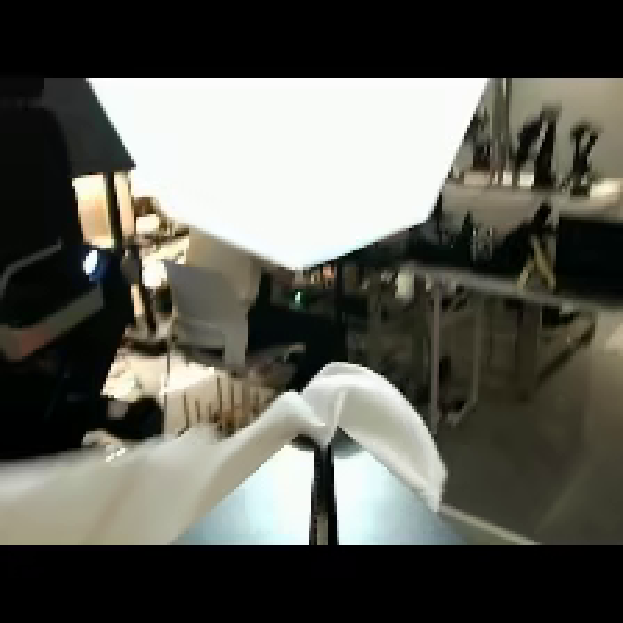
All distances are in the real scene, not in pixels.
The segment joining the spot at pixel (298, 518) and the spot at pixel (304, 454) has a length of 3 cm.
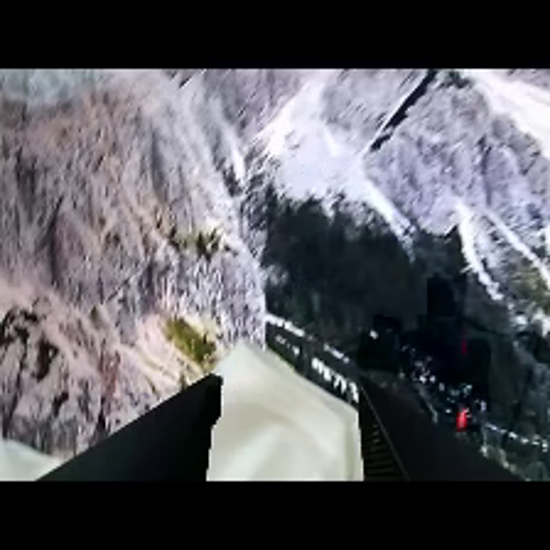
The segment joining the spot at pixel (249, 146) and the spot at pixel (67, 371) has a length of 21 cm.
